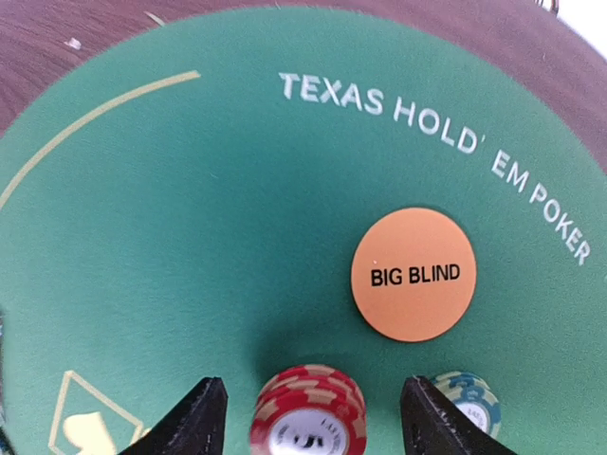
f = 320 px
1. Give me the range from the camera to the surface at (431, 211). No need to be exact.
11 centimeters
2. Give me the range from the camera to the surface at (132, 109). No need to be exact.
12 centimeters
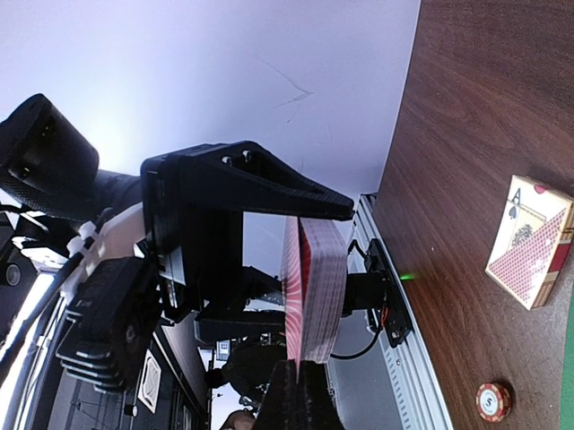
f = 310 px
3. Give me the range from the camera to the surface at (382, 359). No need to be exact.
48 centimeters
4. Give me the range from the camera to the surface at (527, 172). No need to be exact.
21 centimeters
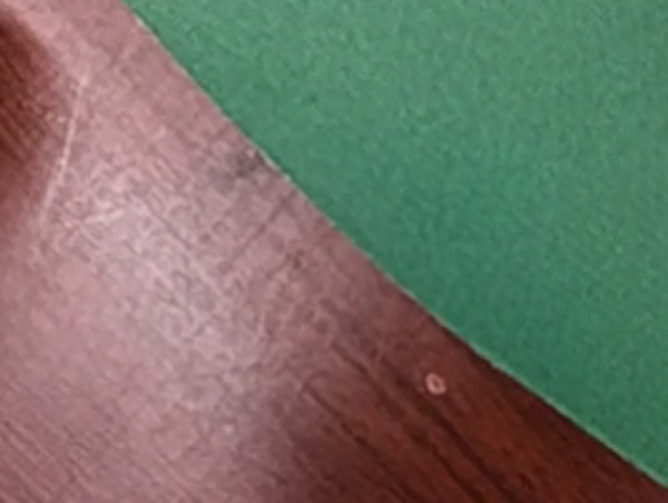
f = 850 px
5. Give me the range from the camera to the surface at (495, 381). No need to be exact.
9 centimeters
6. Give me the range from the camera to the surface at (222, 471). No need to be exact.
10 centimeters
